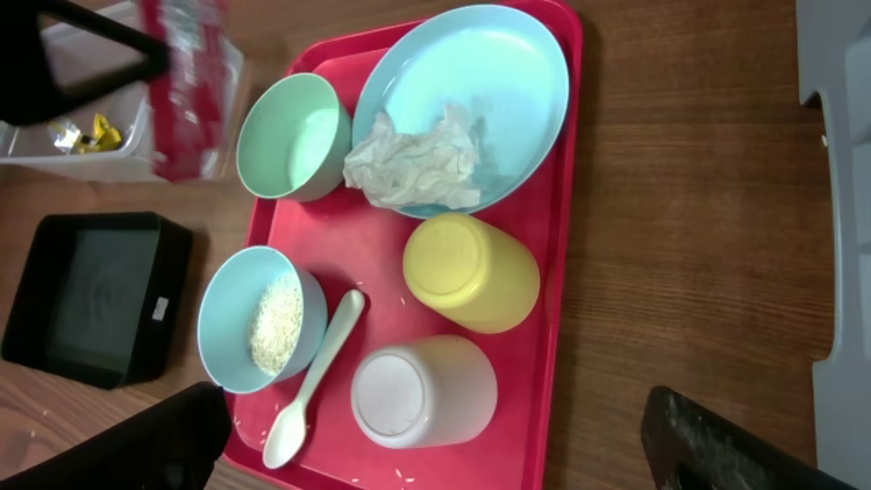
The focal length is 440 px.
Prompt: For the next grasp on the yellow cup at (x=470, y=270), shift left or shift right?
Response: Right for the yellow cup at (x=470, y=270).

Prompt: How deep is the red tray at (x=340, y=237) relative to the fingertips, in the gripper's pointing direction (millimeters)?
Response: Approx. 290 mm.

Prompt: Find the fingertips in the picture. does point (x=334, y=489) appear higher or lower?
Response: Point (x=334, y=489) is lower in the picture.

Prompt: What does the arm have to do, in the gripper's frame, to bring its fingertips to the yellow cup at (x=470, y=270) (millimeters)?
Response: It's 20 mm to the right, 43 mm down and 143 mm forward.

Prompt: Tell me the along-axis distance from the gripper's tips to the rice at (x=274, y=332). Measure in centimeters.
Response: 24.9 cm in the pointing direction.

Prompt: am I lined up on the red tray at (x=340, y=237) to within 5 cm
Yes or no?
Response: No

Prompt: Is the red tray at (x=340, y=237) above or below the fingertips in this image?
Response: The red tray at (x=340, y=237) appears above the fingertips in the image.

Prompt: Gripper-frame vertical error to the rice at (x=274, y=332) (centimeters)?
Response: The up/down offset of the rice at (x=274, y=332) from the tool axis, in the gripper's own frame, is 16.2 cm down.

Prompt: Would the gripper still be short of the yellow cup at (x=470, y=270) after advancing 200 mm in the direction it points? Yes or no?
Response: No

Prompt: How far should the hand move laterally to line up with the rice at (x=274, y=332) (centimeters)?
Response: My estimate is 14.1 cm to the left.

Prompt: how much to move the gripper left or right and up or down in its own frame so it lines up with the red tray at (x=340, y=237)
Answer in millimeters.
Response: The sideways and vertical offset from the gripper's axis to the red tray at (x=340, y=237) is 83 mm to the left and 88 mm down.

